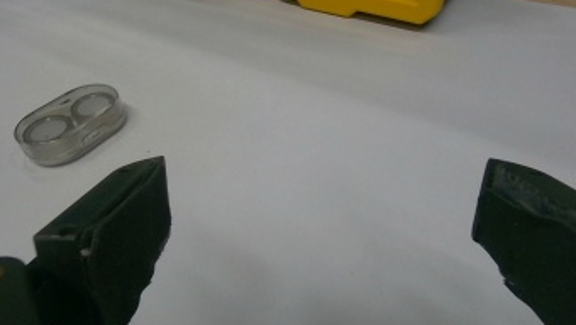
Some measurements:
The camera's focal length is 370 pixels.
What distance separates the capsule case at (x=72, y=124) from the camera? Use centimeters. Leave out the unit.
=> 21.4
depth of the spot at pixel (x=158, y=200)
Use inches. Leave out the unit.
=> 3.4
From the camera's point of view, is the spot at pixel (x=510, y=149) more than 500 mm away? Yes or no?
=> No.
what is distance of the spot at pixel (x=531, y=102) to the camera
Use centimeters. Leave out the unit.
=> 24.7
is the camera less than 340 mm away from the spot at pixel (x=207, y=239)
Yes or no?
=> Yes.
